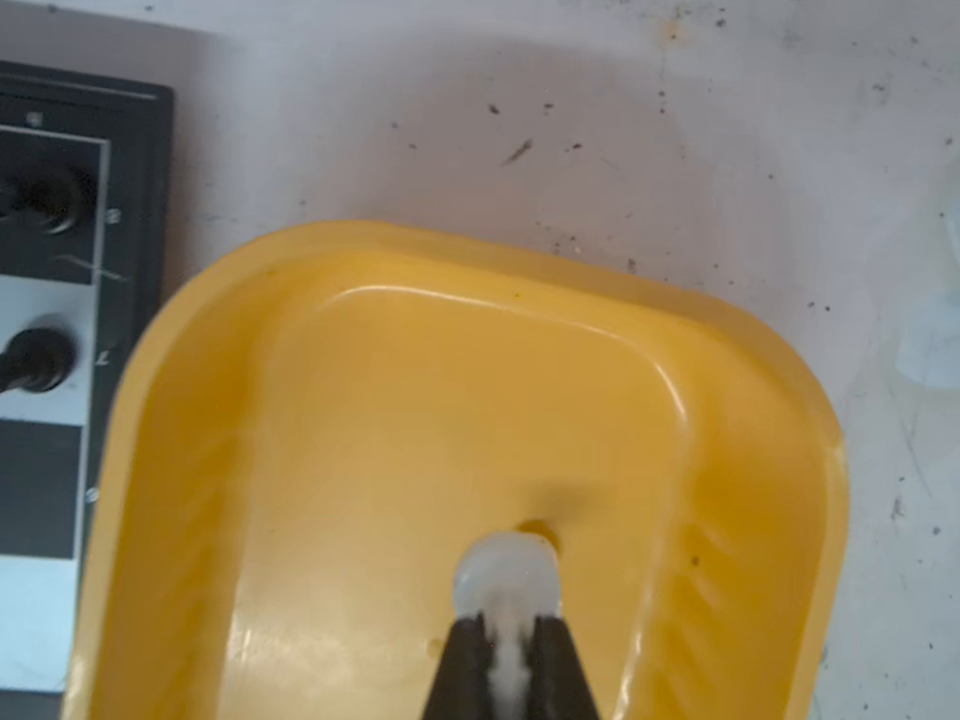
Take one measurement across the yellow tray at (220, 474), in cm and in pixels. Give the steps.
Actual size ≈ 16.3 cm
Opposite edges: (97, 507), (827, 625)
Apparent size = √((827 − 97)² + (625 − 507)²) = 739 px
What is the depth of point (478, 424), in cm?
20.1
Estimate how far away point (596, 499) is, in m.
0.208
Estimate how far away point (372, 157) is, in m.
0.195
